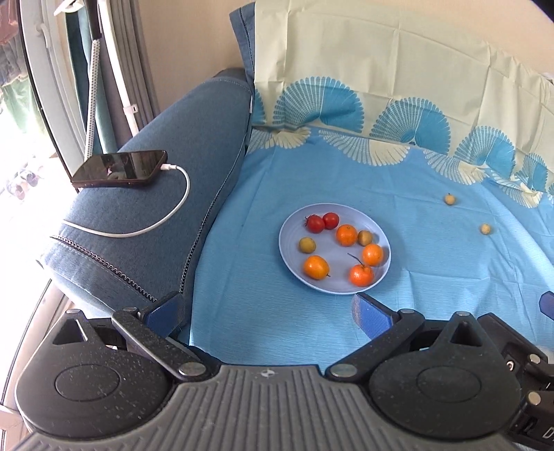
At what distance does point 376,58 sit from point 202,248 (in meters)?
0.647

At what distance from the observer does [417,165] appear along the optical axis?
2.021 ft

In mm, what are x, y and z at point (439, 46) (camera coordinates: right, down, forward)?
(476, -520, 460)

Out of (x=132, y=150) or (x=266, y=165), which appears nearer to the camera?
(x=132, y=150)

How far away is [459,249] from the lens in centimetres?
43.5

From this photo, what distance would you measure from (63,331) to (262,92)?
0.711 m

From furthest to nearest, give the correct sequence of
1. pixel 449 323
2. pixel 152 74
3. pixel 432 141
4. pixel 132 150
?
pixel 152 74 > pixel 432 141 > pixel 132 150 > pixel 449 323

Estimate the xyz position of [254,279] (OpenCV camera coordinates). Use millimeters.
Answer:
(-24, 73, 399)

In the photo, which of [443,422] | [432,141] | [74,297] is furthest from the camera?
[432,141]

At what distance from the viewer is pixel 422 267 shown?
41.3cm

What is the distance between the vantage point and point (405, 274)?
403 millimetres

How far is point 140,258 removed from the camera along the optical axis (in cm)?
28.1

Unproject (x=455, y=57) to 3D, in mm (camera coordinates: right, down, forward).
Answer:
(532, -500, 461)

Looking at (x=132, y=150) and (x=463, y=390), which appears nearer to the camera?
(x=463, y=390)

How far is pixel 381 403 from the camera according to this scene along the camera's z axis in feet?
0.148

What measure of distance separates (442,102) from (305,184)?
50.9 cm

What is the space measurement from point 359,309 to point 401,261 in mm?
353

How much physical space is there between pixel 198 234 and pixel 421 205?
0.483m

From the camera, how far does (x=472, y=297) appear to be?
355 mm

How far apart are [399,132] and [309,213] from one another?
1.409 feet

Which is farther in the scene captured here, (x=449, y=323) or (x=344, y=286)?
(x=344, y=286)

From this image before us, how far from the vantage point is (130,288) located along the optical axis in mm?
258

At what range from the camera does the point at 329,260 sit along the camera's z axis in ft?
1.393
